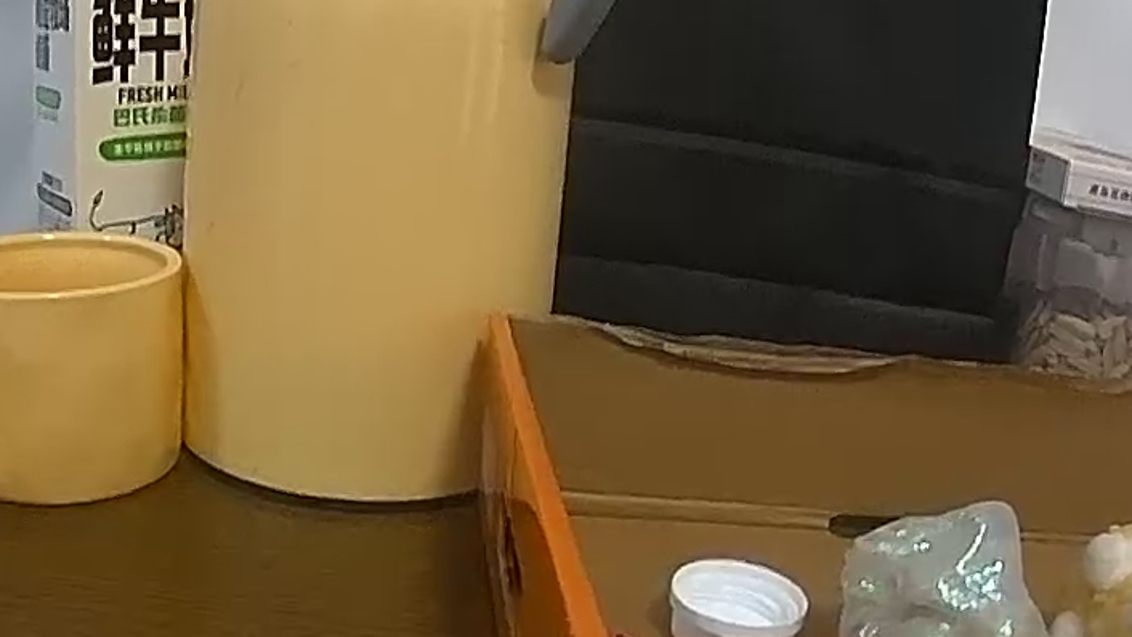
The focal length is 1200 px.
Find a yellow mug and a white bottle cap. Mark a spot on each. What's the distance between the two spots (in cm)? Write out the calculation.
Yellow mug: pixel (37, 379), depth ≈ 38.5 cm
White bottle cap: pixel (731, 612), depth ≈ 33.5 cm
Offset across the image ≈ 22.8 cm
Depth offset = 38.5 - 33.5 = 5.0 cm
Total distance = sqrt(offset across the image^2 + depth offset^2) = sqrt(22.8^2 + 5.0^2) = 23.3 cm
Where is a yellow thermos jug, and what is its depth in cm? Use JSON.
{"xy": [393, 16], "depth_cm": 35.9}
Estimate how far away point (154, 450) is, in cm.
42.2
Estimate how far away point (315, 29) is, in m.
0.362
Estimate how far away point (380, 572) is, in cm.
38.0
